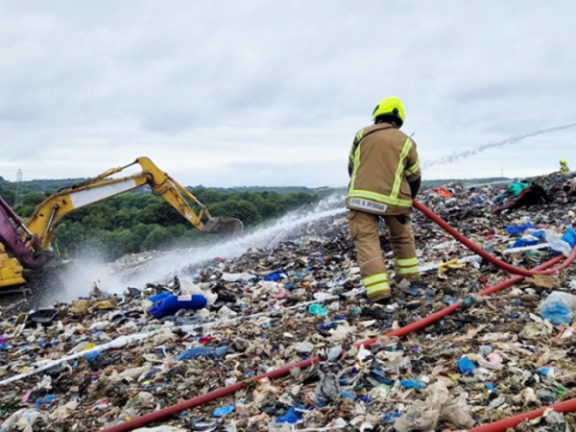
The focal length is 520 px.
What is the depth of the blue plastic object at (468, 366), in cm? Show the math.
Edge pixels: (457, 366), (476, 366)
Real span ≈ 10.9 cm
Apparent span = 476 − 457 = 19 px
Depth = focal length × real span / apparent span = 520 × 10.9 / 19 = 298.3 cm
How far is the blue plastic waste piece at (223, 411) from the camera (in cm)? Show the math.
Edge pixels: (212, 413), (234, 408)
Real span ≈ 12.8 cm
Apparent span = √((234 − 212)² + (413 − 408)²) = 23 px
Depth = focal length × real span / apparent span = 520 × 12.8 / 23 = 289.4 cm
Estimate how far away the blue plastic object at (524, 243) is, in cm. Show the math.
Edge pixels: (512, 243), (539, 240)
Real span ≈ 33.0 cm
Apparent span = √((539 − 512)² + (243 − 240)²) = 27 px
Depth = focal length × real span / apparent span = 520 × 33.0 / 27 = 635.6 cm
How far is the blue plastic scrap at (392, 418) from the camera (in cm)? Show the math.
Edge pixels: (384, 423), (396, 412)
Real span ≈ 8.1 cm
Apparent span = √((396 − 384)² + (423 − 412)²) = 16 px
Depth = focal length × real span / apparent span = 520 × 8.1 / 16 = 263.2 cm
